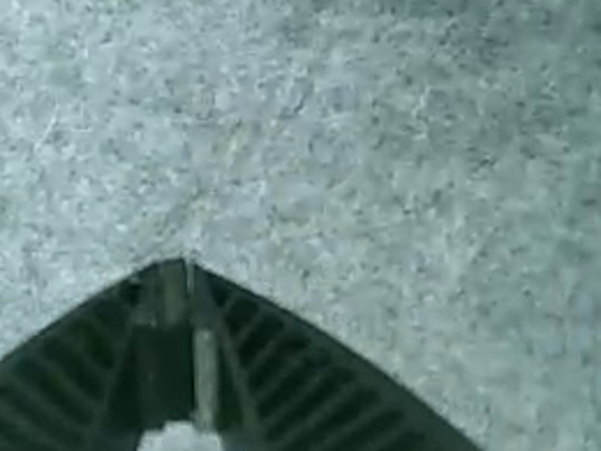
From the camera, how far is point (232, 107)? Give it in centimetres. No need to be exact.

20 centimetres

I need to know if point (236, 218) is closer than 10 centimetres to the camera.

no

